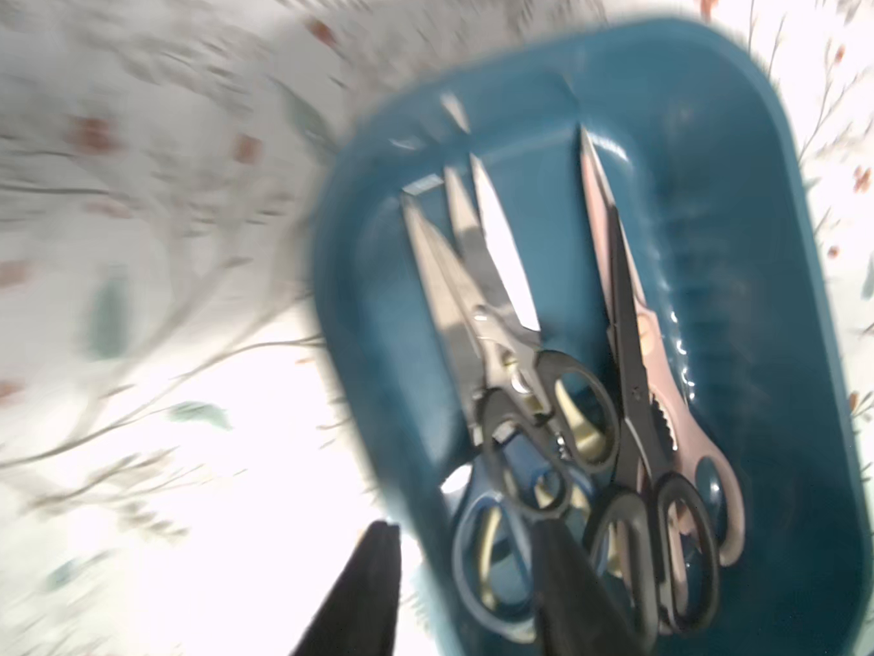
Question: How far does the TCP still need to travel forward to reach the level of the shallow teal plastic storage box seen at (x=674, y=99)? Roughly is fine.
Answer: 11 cm

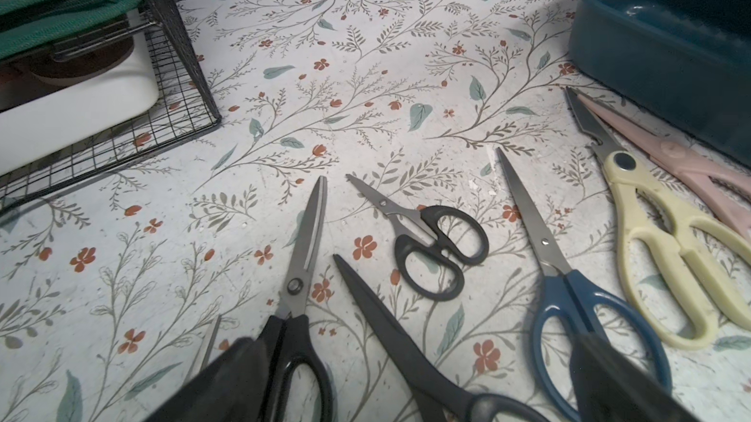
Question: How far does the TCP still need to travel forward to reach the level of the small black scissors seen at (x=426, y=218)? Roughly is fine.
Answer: 12 cm

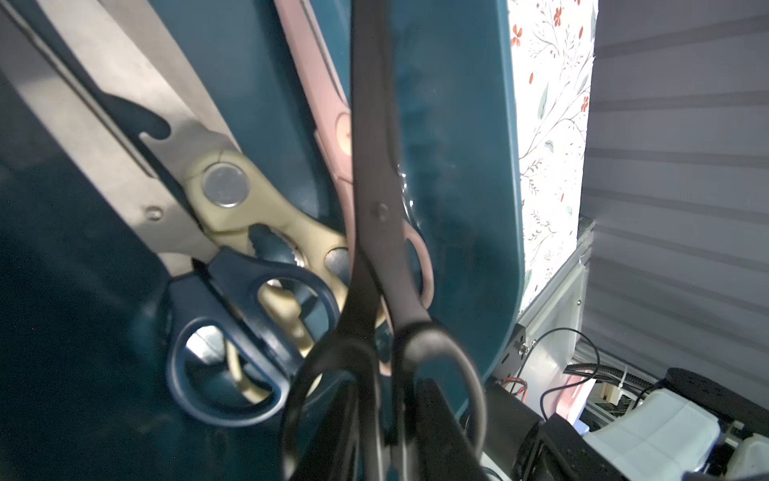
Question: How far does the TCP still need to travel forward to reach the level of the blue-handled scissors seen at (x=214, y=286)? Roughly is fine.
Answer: 2 cm

